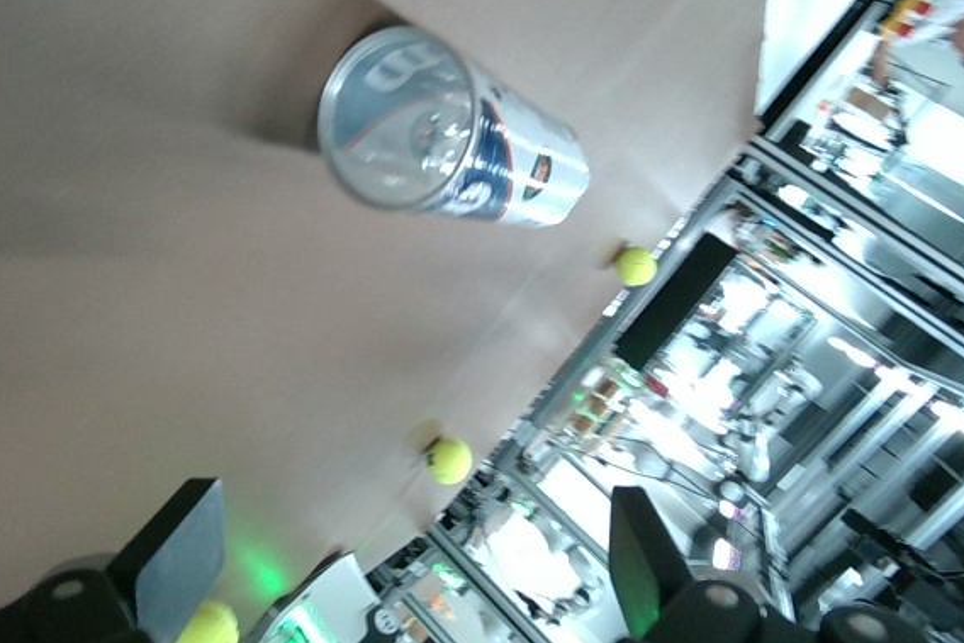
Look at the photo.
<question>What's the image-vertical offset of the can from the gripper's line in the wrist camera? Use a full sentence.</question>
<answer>Seen from the wrist camera, the can sits off the gripper axis vertically, at 0.111 metres up.</answer>
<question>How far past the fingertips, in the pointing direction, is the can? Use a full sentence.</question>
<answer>Depth-wise, along the approach, the can lies in front of the fingers by 0.139 metres.</answer>
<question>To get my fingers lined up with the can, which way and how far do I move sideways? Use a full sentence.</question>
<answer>The TCP must translate sideways to align with the can, by 0.008 metres to the right.</answer>
